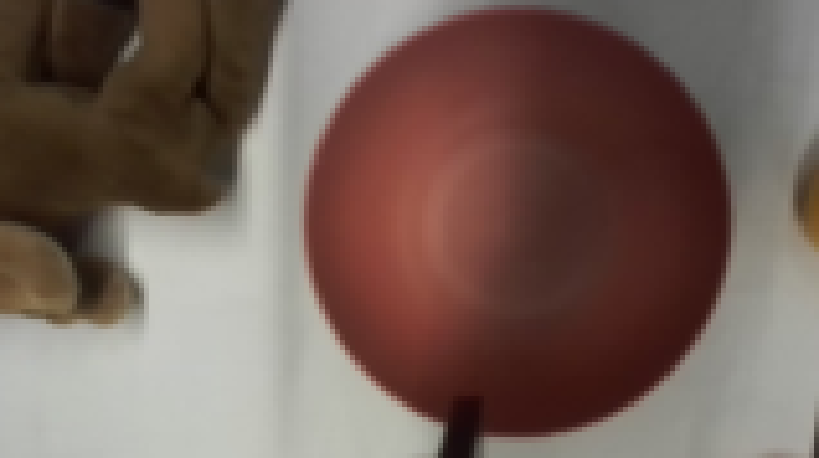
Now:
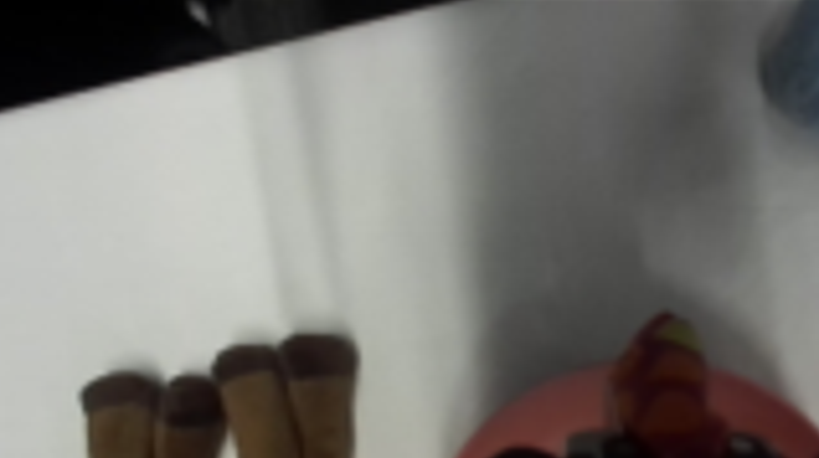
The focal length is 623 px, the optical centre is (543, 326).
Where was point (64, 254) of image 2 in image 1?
out of view
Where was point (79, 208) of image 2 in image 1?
out of view
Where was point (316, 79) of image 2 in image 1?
out of view
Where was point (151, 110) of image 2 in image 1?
out of view
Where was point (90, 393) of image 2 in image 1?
out of view
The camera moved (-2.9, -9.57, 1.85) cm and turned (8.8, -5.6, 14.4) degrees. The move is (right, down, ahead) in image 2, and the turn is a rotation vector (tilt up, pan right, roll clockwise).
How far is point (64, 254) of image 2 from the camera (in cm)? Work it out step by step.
In image 1: out of view, so can't triangulate
Depth by eye ≈ 30.5 cm
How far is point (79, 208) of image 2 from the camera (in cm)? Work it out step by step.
In image 1: out of view, so can't triangulate
Depth by eye ≈ 30.3 cm
